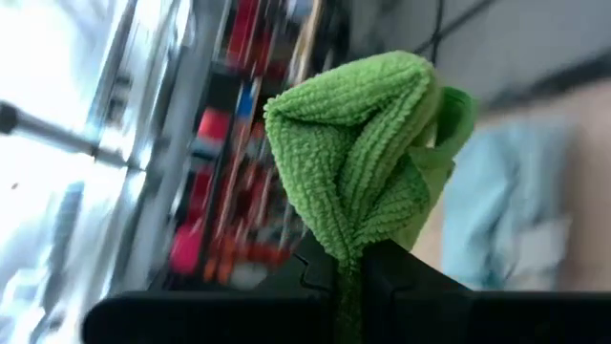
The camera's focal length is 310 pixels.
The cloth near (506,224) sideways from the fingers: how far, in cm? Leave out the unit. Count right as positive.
+18.4
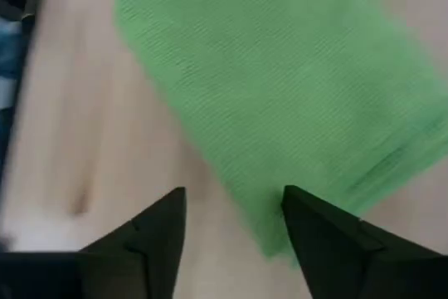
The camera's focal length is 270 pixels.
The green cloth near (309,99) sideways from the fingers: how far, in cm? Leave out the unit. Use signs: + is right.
+4.9
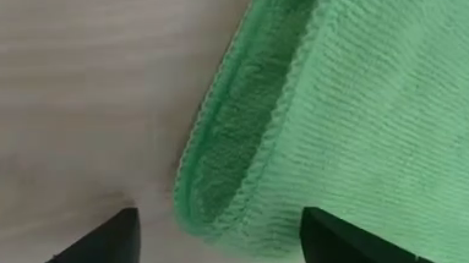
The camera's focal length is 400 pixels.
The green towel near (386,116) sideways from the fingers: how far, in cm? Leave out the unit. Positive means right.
+5.3
